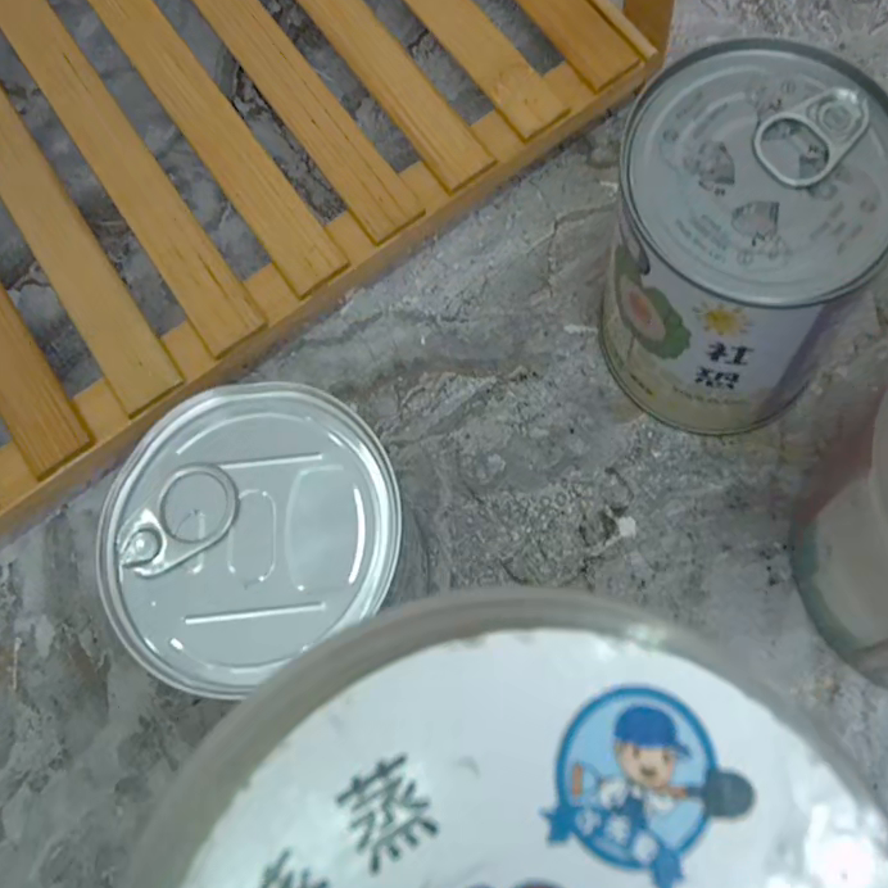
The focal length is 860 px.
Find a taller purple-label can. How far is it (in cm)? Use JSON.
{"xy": [759, 186], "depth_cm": 21.4}
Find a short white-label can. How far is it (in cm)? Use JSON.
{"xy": [244, 531], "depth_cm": 21.2}
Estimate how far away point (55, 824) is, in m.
0.247
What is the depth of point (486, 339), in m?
0.289
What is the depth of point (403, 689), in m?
0.081
